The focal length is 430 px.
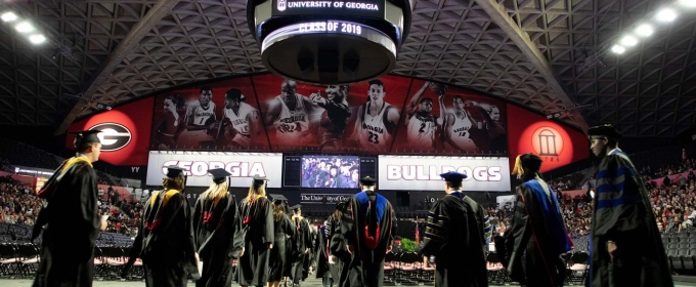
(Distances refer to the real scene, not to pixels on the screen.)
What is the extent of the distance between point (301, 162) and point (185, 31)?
1028 centimetres

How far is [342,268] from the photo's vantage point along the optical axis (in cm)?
584

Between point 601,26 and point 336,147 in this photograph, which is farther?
point 336,147

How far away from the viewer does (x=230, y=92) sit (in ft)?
97.8

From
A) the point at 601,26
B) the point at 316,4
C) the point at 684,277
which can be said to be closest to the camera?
the point at 316,4

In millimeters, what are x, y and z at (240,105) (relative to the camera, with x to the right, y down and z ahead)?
(-7354, -2614, 29484)

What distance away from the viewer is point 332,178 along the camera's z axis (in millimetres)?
27172

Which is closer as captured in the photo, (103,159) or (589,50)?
(589,50)

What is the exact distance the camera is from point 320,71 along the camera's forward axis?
7.79 metres

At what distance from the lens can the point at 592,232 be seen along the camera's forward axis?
349cm

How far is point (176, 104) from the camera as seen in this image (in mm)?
29750

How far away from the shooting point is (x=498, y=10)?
2003cm

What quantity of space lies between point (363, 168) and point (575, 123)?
14.8 metres

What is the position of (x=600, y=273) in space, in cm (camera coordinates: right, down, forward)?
(196, 101, 336)

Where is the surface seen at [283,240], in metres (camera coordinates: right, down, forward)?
(-1.18, 1.76, 7.86)

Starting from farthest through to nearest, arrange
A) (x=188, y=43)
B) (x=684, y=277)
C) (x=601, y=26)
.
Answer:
(x=188, y=43)
(x=601, y=26)
(x=684, y=277)

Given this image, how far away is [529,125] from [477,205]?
26.8m

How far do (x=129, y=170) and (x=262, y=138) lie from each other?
8.84m

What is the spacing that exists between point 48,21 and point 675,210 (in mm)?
28819

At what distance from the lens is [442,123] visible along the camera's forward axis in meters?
29.3

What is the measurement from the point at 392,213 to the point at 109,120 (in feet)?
94.5

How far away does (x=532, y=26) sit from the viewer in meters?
22.5

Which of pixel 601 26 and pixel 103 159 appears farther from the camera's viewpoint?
pixel 103 159
